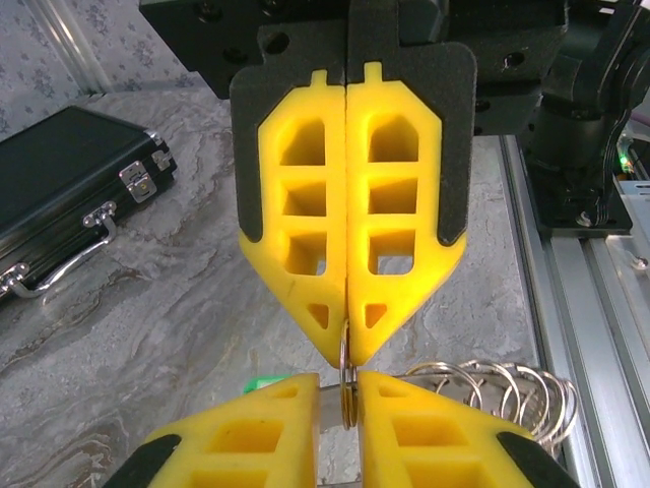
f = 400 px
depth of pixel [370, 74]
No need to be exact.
around 3 inches
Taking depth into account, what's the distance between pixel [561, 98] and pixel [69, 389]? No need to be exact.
around 18 inches
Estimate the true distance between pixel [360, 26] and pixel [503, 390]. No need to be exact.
around 10 inches
